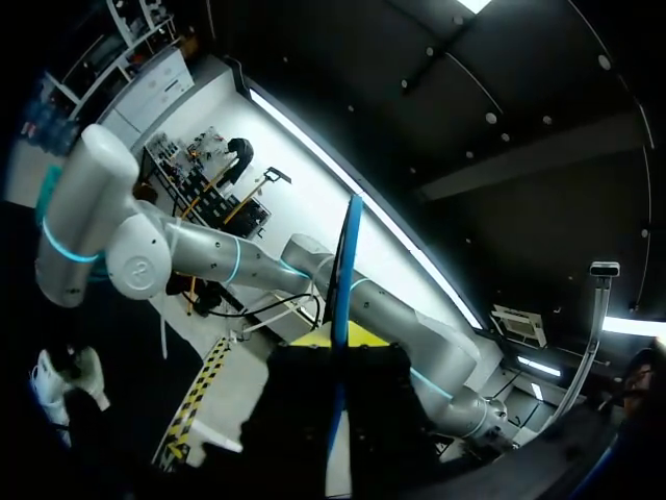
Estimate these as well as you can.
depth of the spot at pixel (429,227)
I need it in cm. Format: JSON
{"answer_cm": 325.1}

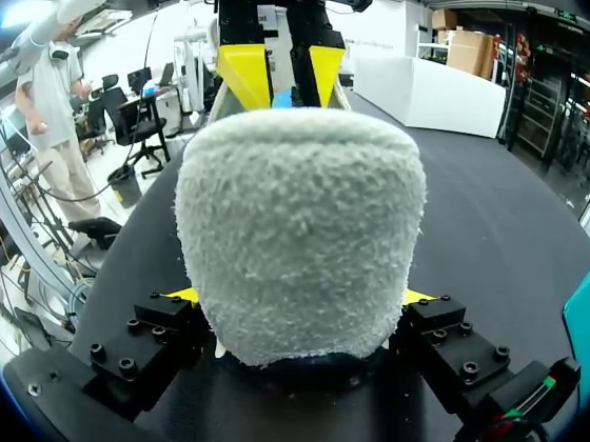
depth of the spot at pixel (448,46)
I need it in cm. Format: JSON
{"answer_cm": 234.9}

